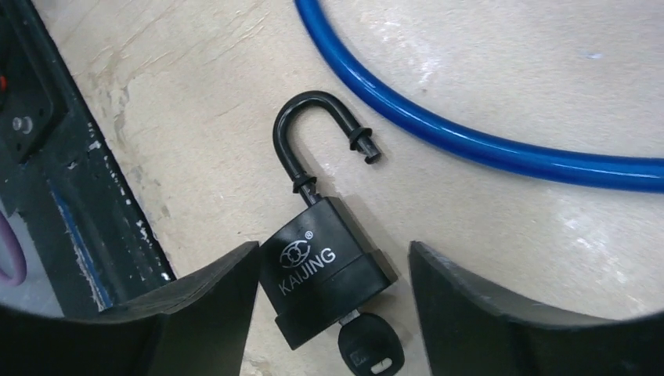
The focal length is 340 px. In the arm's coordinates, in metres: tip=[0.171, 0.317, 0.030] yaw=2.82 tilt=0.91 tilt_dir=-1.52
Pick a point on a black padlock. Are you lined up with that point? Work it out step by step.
Black padlock: at (326, 272)
Spot straight below the gripper: (333, 252)
Error right in the image ≈ -0.002 m
Error up in the image ≈ -0.008 m
Image right, in the arm's axes = (cos(yaw), sin(yaw)) = (cos(2.82), sin(2.82)) = (-0.949, 0.316)
Image up, in the arm's axes = (-sin(yaw), cos(yaw)) = (-0.316, -0.949)
Move = error right × image right + error up × image up = -0.002 × (-0.949, 0.316) + (-0.008) × (-0.316, -0.949) = (0.004, 0.007) m
New position = tip + move = (0.171, 0.317) + (0.004, 0.007) = (0.175, 0.324) m
Distance to move = √(0.004² + 0.007²) = 0.008 m
Lined up (within 0.02 m)? 0.008 < 0.02, so yes
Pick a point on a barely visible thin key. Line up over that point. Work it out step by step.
Barely visible thin key: at (369, 344)
Spot straight below the gripper: (333, 252)
Error right in the image ≈ 0.015 m
Error up in the image ≈ -0.038 m
Image right, in the arm's axes = (cos(yaw), sin(yaw)) = (cos(2.82), sin(2.82)) = (-0.949, 0.316)
Image up, in the arm's axes = (-sin(yaw), cos(yaw)) = (-0.316, -0.949)
Move = error right × image right + error up × image up = 0.015 × (-0.949, 0.316) + (-0.038) × (-0.316, -0.949) = (-0.002, 0.041) m
New position = tip + move = (0.171, 0.317) + (-0.002, 0.041) = (0.169, 0.358) m
Distance to move = √((-0.002)² + 0.041²) = 0.041 m
Lined up to begin with (within 0.02 m)? 0.041 ≥ 0.02, so no
